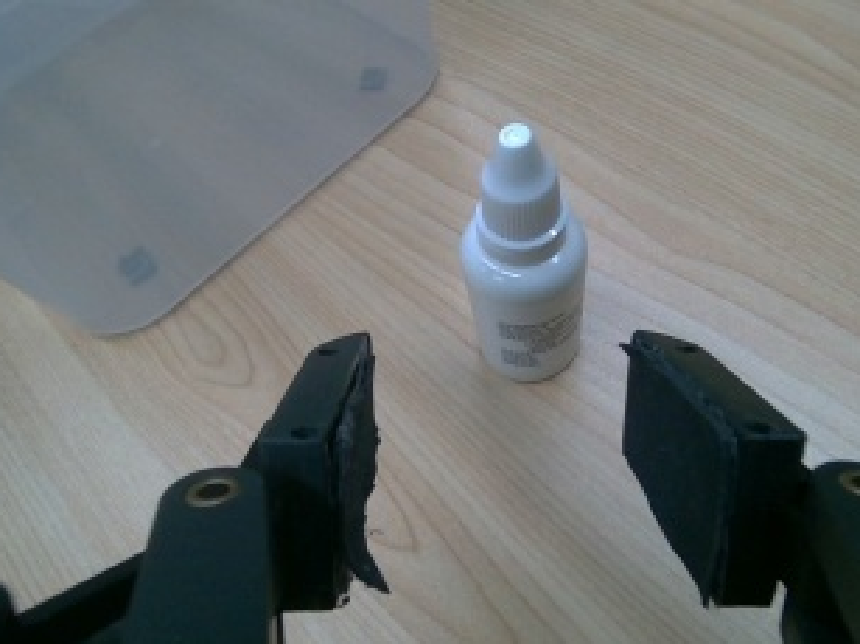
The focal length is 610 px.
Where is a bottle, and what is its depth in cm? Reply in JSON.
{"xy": [525, 264], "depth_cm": 13.5}
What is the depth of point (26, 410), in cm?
20.1
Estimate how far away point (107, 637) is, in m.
0.060
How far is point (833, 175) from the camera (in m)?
0.199
